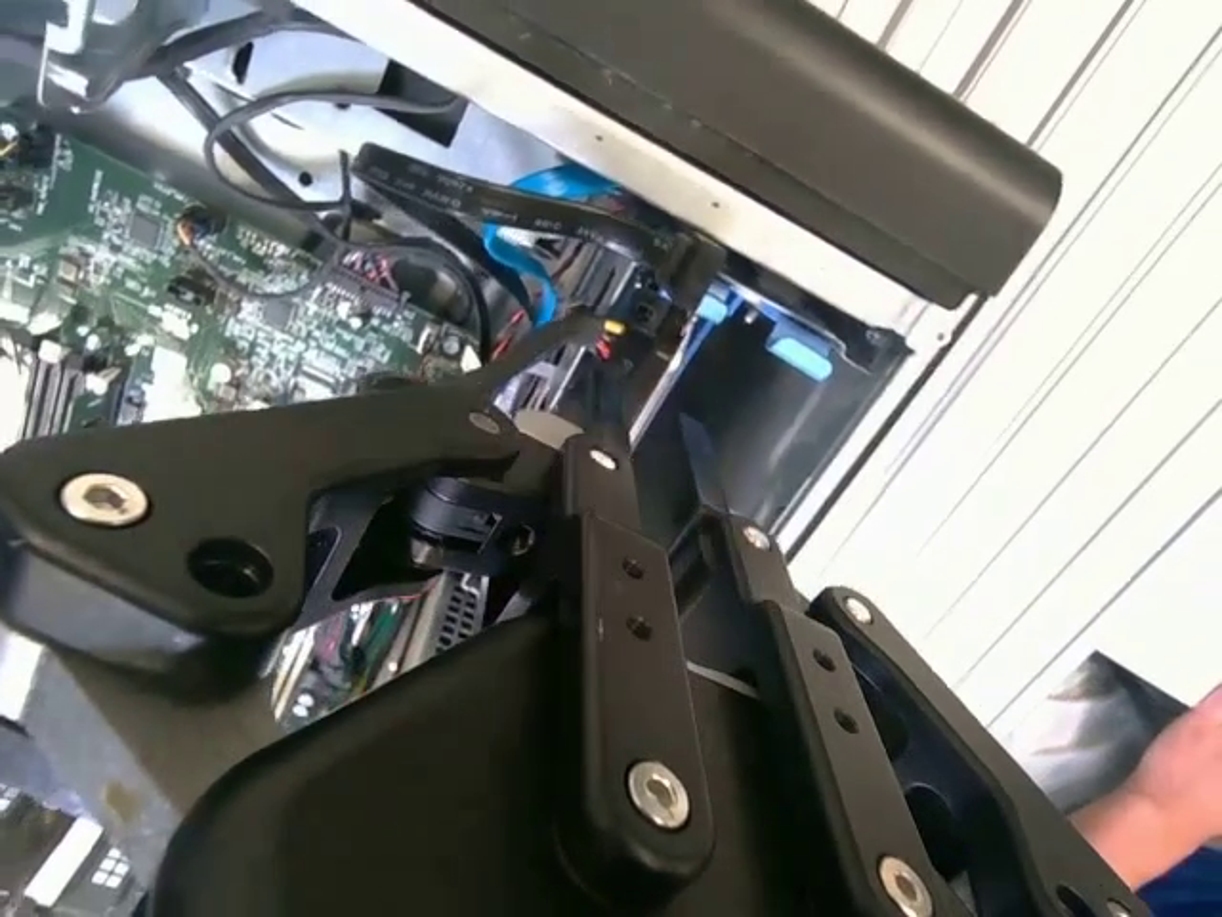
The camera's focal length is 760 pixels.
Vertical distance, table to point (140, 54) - 122 mm
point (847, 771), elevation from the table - 280 mm
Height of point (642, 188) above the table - 167 mm
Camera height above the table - 334 mm
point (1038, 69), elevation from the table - 0 mm
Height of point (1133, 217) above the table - 0 mm
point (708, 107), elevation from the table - 167 mm
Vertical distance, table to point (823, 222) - 167 mm
